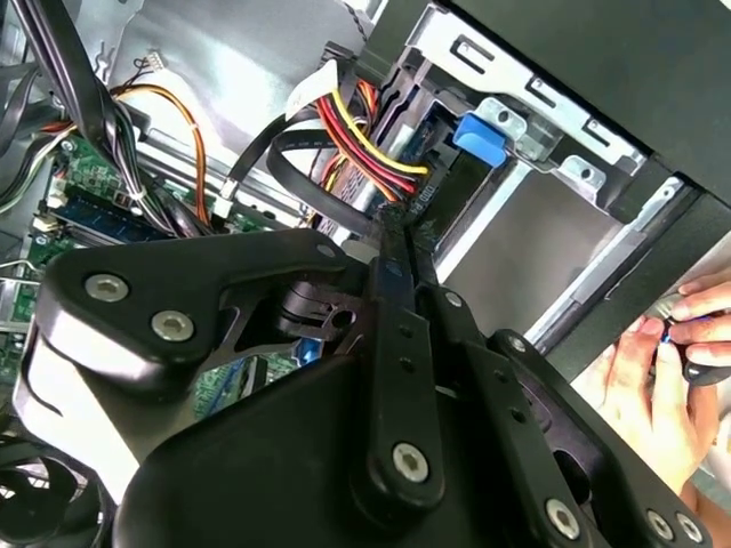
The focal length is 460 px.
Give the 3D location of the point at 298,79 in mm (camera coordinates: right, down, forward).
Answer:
(-39, -117, 274)

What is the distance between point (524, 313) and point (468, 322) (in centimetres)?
10.4

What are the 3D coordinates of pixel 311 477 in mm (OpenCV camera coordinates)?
(-7, 28, 62)

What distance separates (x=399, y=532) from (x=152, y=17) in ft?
0.957

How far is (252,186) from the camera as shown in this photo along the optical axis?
1.001 feet

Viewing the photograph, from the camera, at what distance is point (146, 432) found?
0.214 ft

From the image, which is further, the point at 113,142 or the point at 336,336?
the point at 113,142

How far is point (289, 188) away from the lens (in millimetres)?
151

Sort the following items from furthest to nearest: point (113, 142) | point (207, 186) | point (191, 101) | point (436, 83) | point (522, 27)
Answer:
point (207, 186), point (191, 101), point (113, 142), point (436, 83), point (522, 27)

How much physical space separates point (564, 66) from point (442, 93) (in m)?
0.035

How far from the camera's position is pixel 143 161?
289mm

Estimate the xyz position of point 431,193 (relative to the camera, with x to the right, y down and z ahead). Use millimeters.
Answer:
(22, -25, 146)

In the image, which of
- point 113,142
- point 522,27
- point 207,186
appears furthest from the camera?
point 207,186

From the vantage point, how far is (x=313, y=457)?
65 millimetres

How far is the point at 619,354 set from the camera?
1.258ft

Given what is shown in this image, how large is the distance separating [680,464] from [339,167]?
38.4cm

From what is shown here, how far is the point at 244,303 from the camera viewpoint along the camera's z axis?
0.094 m

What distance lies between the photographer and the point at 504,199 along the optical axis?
0.156 meters

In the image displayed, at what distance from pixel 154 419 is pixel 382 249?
7.6cm

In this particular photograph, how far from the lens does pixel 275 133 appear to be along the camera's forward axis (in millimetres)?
243

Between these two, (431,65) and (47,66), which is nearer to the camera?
(431,65)

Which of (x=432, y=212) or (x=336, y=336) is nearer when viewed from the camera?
(x=336, y=336)

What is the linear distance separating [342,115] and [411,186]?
34mm
